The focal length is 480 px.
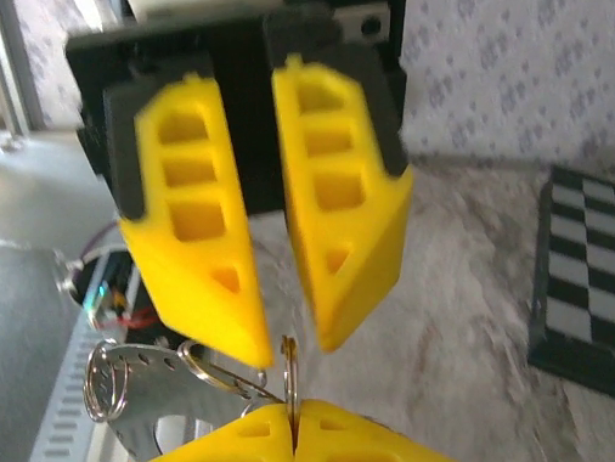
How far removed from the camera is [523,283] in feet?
1.800

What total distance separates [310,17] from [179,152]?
0.054 metres

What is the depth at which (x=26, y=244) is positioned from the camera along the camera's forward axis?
499mm

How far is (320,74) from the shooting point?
0.116 m

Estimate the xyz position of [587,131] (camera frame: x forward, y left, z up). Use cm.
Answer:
(79.7, -45.9, 16.2)

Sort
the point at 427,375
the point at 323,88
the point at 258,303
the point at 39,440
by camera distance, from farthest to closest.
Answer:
the point at 427,375 > the point at 39,440 > the point at 323,88 > the point at 258,303

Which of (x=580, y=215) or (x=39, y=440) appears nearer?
(x=39, y=440)

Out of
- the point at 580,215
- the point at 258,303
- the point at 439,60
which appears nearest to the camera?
the point at 258,303

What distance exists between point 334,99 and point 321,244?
0.042 m

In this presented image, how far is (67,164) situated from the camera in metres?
0.625

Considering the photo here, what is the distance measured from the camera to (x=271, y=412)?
8.5cm

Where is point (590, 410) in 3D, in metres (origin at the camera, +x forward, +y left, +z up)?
(0.425, -0.253, -0.161)

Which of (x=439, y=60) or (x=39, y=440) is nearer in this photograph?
(x=39, y=440)

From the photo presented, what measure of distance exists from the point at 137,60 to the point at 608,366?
1.534 ft

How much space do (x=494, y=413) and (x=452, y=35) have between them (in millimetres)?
504

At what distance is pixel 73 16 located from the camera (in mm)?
607

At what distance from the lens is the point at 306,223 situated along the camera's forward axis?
9.7cm

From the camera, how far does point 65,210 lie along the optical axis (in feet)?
1.807

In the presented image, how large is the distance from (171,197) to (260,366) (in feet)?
0.128

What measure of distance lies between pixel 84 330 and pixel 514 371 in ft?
1.327

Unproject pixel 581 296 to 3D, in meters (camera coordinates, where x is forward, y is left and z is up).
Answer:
(0.485, -0.276, -0.066)

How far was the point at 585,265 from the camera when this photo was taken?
523 millimetres
